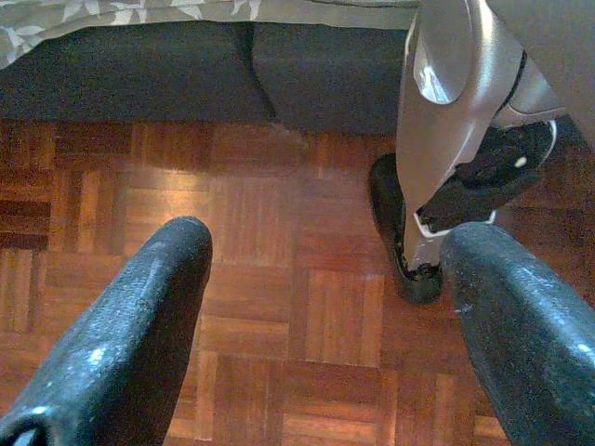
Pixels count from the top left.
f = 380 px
Which of these two is further from the camera: the spot at <500, 261>, the parquet floor located at <252, 260>?

the parquet floor located at <252, 260>

Which of these two is further from the camera: the spot at <273, 311>, the spot at <512, 395>?

the spot at <273, 311>

Find the depth of the spot at <351, 385>. No need to be exact.

60 cm

Tell me the distance between the camera and the spot at <330, 241>. No need to be exact.

61 cm

How far is the spot at <377, 284> from where the picture was taken? No need to be exact.

60 cm

How far into the scene is the spot at <555, 242>, counting from the camera? No need to be exact.

57 cm

